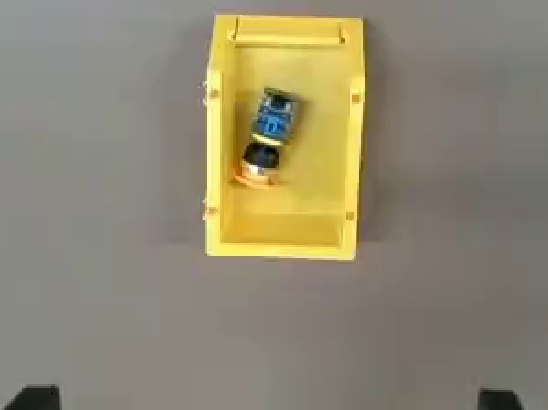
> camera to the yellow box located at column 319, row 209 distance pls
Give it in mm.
603
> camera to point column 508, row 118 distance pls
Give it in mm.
580
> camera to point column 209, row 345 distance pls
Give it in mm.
651
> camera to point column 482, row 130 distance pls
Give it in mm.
584
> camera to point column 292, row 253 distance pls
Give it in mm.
545
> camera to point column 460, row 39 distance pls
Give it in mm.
563
